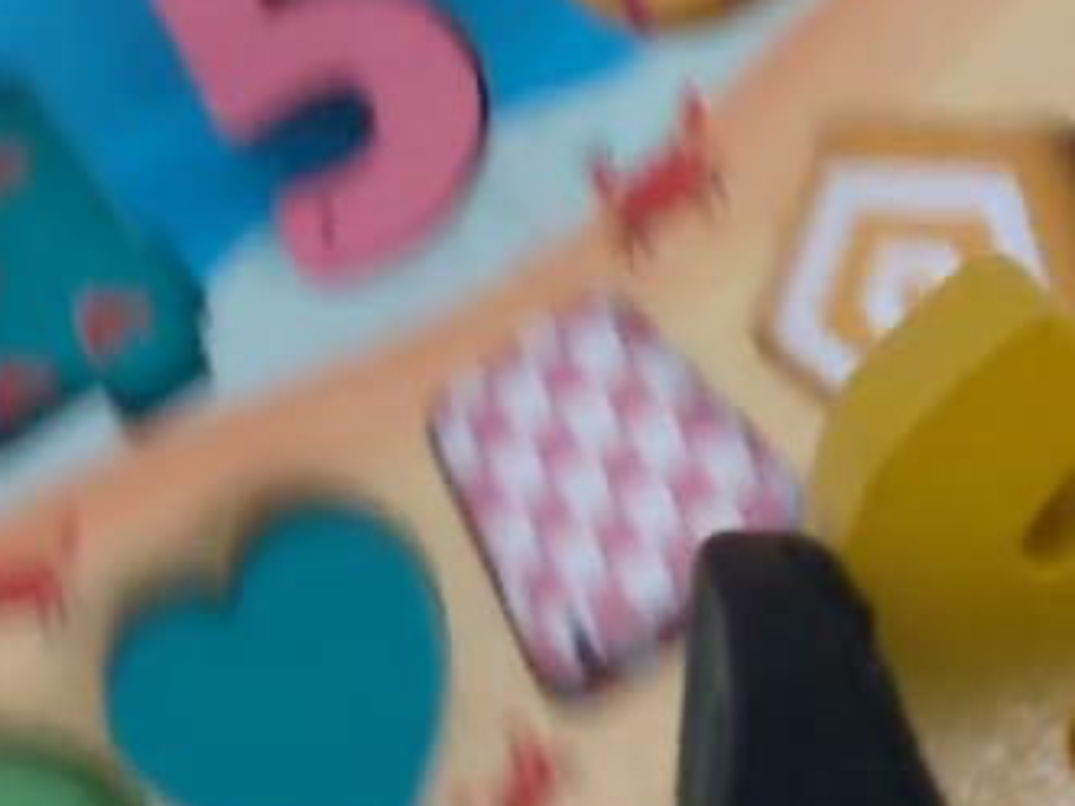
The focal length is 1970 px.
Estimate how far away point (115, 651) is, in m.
0.21
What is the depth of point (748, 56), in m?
0.20
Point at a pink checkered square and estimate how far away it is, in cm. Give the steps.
Position in the image: (605, 482)
Endpoints: (488, 567), (715, 397)
Span in pixels = √((715 - 488)² + (567 - 397)²) = 284 px
Physical span ≈ 3.0 cm
Depth = focal length × physical span / span in pixels = 1970 × 3.0 / 284 = 20.8 cm
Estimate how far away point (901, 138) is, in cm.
20.2
